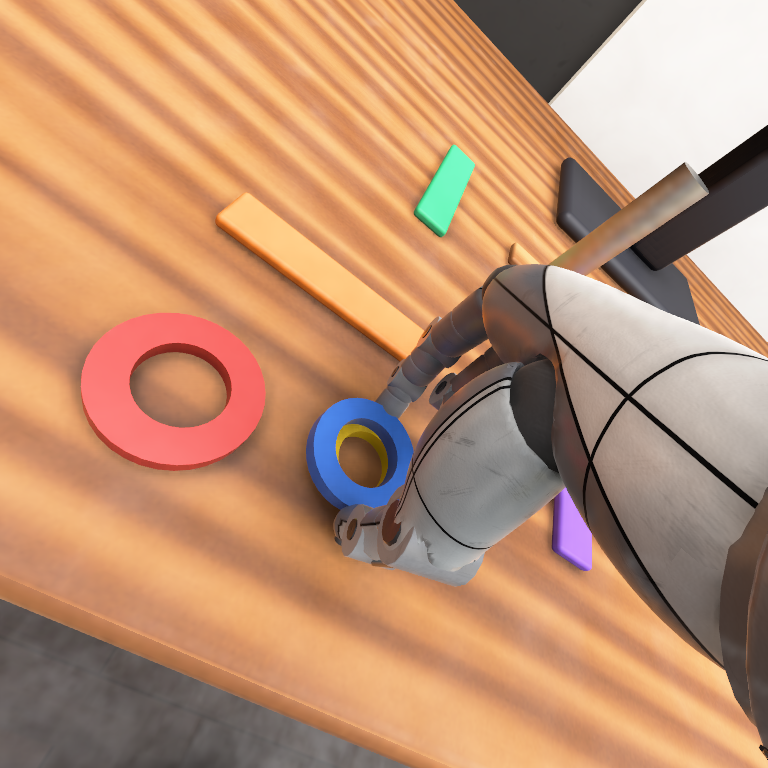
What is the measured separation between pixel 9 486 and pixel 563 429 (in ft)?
0.52

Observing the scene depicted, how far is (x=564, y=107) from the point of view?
61.23 inches

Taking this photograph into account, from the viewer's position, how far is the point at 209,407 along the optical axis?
168mm

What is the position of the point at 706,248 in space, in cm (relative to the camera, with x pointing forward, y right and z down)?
(175.5, 138.1, -58.0)

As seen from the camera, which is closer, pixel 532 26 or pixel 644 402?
pixel 644 402

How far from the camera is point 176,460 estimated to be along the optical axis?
146mm

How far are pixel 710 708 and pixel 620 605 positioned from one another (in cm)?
9.3

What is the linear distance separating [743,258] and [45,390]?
235.3cm

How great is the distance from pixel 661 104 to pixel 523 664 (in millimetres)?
1934

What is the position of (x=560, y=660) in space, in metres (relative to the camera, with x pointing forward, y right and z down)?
(0.213, 0.092, 0.144)

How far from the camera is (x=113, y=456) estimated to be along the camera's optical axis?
0.14 metres

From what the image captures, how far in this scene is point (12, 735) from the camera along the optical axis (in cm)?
58.7

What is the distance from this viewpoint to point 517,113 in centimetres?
57.7

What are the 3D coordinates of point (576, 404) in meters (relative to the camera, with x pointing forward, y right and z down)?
(0.071, 0.033, 0.004)

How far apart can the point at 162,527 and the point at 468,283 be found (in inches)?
10.22

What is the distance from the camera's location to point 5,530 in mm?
120

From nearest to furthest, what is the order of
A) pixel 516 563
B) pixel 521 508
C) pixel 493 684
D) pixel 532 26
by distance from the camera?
1. pixel 521 508
2. pixel 493 684
3. pixel 516 563
4. pixel 532 26

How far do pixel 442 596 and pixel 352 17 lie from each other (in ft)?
1.69

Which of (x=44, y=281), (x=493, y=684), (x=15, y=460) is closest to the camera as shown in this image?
(x=15, y=460)

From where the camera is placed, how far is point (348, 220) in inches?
10.59

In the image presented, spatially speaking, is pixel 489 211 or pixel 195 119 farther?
pixel 489 211

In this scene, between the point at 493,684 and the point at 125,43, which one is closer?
the point at 493,684

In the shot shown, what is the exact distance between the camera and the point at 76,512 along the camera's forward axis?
13.1cm
